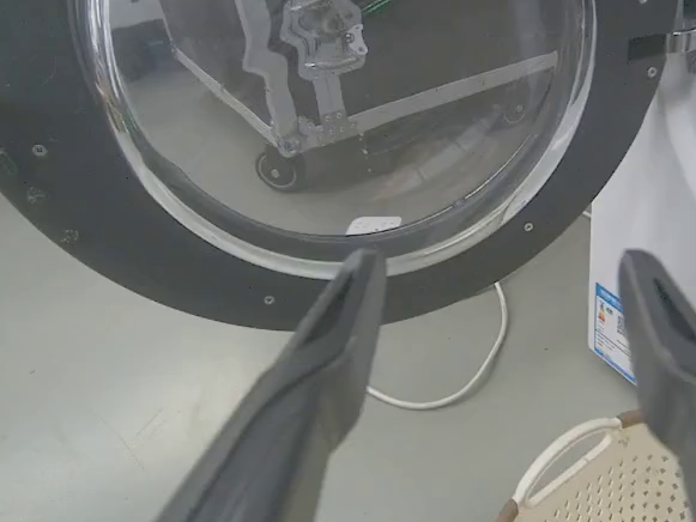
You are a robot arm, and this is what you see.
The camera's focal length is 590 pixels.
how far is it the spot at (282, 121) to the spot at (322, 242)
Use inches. 3.4 inches.
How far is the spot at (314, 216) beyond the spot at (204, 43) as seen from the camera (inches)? 2.3 inches.
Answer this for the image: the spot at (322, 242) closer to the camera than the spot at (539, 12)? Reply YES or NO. NO.
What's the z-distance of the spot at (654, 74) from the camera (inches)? 15.6 inches.
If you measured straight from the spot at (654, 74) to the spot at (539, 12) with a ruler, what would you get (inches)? 5.5 inches.
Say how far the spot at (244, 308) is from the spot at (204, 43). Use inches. 7.8 inches.
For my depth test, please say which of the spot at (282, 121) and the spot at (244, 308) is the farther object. The spot at (244, 308).
